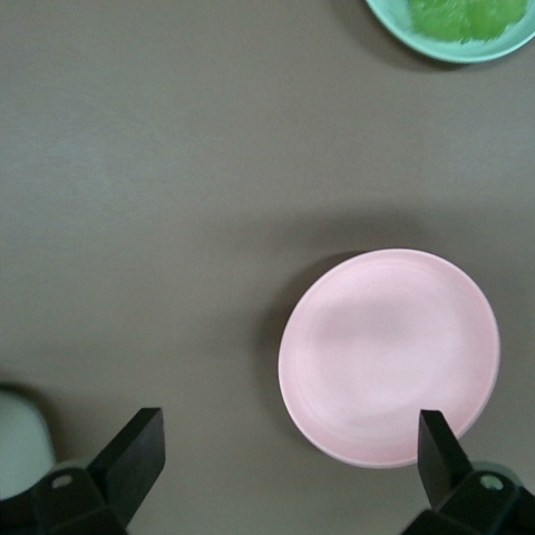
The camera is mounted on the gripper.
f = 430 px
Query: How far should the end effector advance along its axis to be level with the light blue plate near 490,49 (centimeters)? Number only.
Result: 22.4
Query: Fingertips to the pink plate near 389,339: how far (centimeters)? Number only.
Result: 24.6
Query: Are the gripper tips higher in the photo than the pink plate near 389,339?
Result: no
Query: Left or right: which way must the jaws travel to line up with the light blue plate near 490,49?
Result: right
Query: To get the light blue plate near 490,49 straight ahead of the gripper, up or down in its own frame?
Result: up
